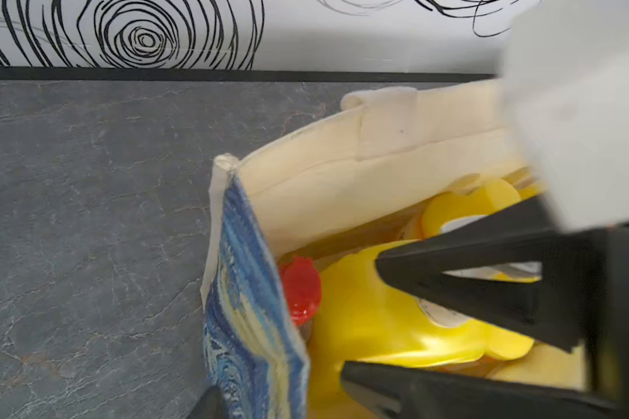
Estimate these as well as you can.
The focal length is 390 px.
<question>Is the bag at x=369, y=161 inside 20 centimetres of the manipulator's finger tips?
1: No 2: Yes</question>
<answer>2</answer>
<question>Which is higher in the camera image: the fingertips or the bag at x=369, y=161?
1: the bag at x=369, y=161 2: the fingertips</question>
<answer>1</answer>
